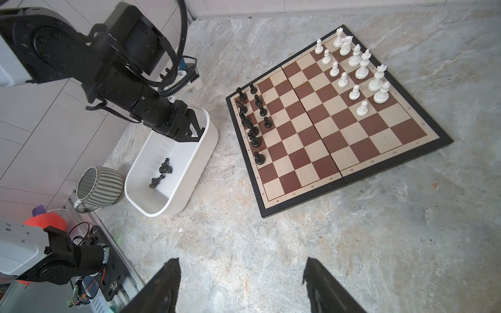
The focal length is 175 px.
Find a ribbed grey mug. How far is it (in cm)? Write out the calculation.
Pixel: (100, 187)
Opposite edges: (98, 166), (98, 207)
Apparent size = 207 - 166 = 41 px
Physical size ≈ 10.3 cm
Distance = focal length · physical size / apparent size = 175 · 10.3 / 41 = 44.0 cm
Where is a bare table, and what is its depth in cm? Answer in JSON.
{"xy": [270, 238], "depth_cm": 31.2}
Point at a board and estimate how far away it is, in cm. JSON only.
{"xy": [339, 136], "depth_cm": 30.4}
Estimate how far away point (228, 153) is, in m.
0.41
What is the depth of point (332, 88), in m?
0.34
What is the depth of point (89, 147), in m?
0.61
